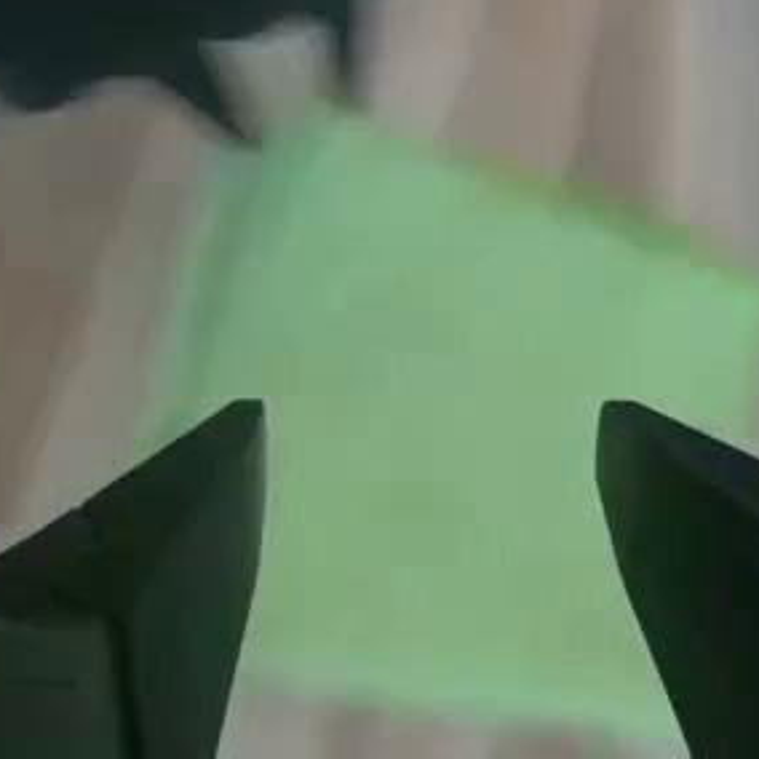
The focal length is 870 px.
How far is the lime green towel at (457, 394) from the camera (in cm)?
25.6
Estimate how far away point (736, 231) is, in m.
0.297
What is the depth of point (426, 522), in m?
0.238
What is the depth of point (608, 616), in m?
0.241
